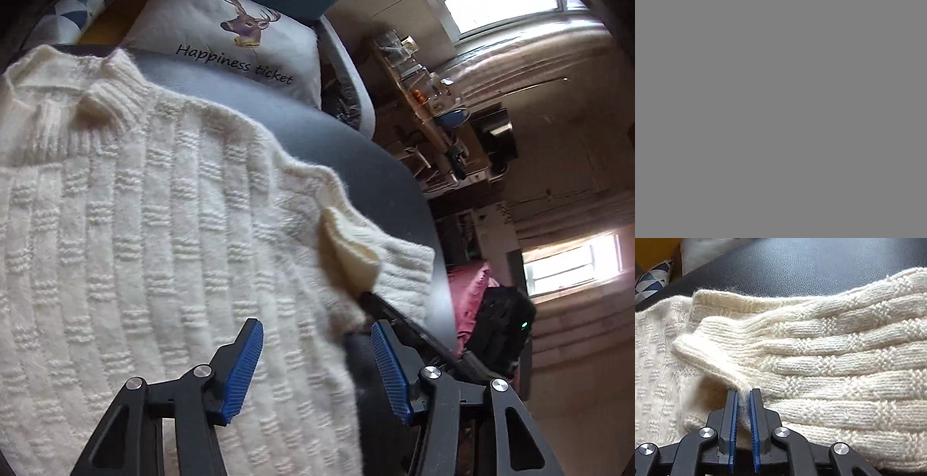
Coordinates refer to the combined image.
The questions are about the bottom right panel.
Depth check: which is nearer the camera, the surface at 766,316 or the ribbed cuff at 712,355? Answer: ribbed cuff at 712,355
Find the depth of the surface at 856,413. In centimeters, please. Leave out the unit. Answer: 11.3
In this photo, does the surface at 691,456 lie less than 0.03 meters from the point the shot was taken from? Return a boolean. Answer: false
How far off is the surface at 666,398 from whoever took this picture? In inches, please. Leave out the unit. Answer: 6.3
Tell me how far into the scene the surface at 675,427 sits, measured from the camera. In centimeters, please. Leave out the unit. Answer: 14.1
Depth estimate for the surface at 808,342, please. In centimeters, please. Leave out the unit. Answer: 14.8
